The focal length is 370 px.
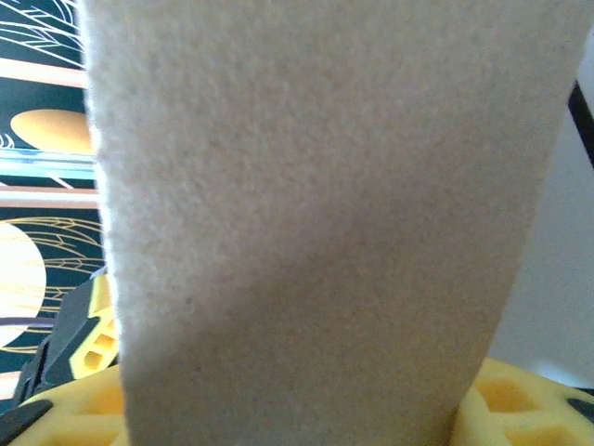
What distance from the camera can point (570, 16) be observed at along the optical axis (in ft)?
0.14

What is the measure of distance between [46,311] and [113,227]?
2.590 ft

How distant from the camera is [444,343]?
0.191 feet

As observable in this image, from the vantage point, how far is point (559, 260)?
0.09m

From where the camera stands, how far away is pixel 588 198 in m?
0.09

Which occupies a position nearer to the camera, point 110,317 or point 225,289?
point 225,289

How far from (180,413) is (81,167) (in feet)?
2.77

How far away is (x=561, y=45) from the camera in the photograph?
1.78 inches

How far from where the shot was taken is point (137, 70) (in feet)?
0.13

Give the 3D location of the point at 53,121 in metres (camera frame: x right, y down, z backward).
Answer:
(-0.435, -0.188, -0.648)

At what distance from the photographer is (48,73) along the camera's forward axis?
0.54 m

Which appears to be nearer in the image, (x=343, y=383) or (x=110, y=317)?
(x=343, y=383)

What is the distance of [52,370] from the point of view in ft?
0.60

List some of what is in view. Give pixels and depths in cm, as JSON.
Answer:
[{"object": "cardboard panel", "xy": [325, 233], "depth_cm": 4.8}]

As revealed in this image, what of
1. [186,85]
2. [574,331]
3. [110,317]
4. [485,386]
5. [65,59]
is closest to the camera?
[186,85]

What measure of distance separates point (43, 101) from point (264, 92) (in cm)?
72.2

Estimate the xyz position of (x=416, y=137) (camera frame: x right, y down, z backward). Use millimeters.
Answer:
(15, -11, -46)

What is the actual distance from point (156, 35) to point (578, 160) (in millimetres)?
100
